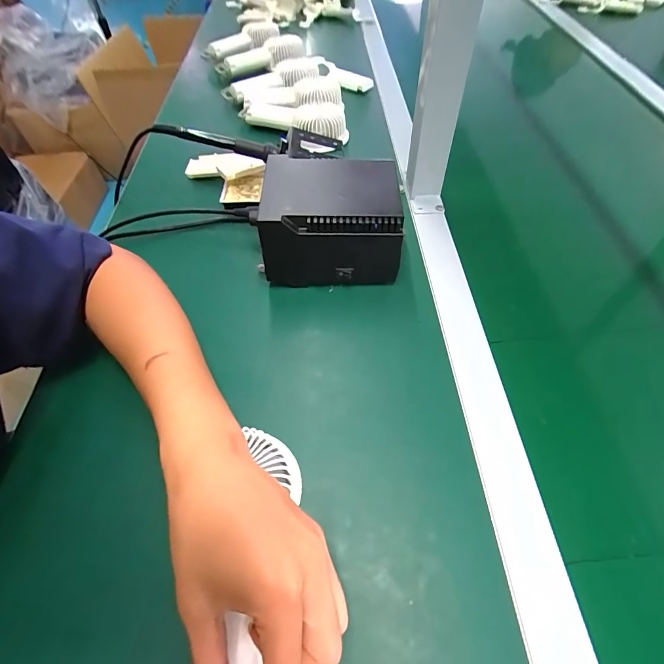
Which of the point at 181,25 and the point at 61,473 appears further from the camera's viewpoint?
the point at 181,25

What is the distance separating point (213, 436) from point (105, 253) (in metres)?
0.214

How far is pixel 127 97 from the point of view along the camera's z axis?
1.071 metres

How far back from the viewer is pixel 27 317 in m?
0.288

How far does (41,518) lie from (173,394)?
170 millimetres

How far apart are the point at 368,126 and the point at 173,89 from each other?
0.627m

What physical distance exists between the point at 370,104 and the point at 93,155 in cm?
167.2

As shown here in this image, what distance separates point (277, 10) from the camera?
3.224ft

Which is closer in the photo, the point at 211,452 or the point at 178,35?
the point at 211,452

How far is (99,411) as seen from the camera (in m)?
0.348

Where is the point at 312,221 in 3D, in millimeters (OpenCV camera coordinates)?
(-19, -107, 361)

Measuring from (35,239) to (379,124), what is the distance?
1.944 ft

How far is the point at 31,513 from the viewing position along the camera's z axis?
30.1cm

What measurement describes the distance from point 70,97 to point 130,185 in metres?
1.598

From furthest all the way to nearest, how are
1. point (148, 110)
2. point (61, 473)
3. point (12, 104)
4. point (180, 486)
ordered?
point (12, 104), point (148, 110), point (61, 473), point (180, 486)

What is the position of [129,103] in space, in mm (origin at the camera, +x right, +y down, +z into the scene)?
(-585, -659, 1084)

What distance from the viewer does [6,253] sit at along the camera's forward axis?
0.269 meters

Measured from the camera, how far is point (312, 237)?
365 mm

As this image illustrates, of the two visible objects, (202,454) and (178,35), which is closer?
(202,454)

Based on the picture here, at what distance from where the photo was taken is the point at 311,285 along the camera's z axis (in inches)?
16.54

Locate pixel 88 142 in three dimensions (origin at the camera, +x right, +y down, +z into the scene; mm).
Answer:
(-1140, -889, 1760)

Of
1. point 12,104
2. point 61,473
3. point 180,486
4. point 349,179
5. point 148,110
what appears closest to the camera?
point 180,486

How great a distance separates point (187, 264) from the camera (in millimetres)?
474
